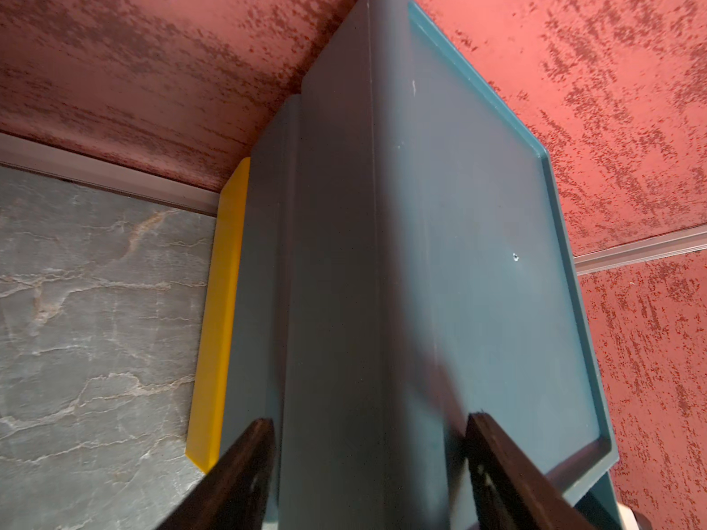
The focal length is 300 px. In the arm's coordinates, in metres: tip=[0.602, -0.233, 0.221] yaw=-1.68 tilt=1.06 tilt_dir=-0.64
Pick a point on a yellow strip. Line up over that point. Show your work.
Yellow strip: pixel (211, 374)
Spot straight below the gripper: (371, 429)
Error right in the picture ≈ -0.008 m
Error up in the picture ≈ 0.020 m
Picture right, in the arm's axes = (cos(yaw), sin(yaw)) = (cos(-1.68), sin(-1.68)) = (-0.109, -0.994)
Picture up, in the arm's axes = (-sin(yaw), cos(yaw)) = (0.994, -0.109)
Move = error right × picture right + error up × picture up = -0.008 × (-0.109, -0.994) + 0.020 × (0.994, -0.109) = (0.021, 0.006) m
Target = tip + move = (0.602, -0.233) + (0.021, 0.006) = (0.623, -0.227) m
Distance to move = √(0.021² + 0.006²) = 0.022 m
Lined up to begin with (within 0.02 m)? 0.022 ≥ 0.02, so no
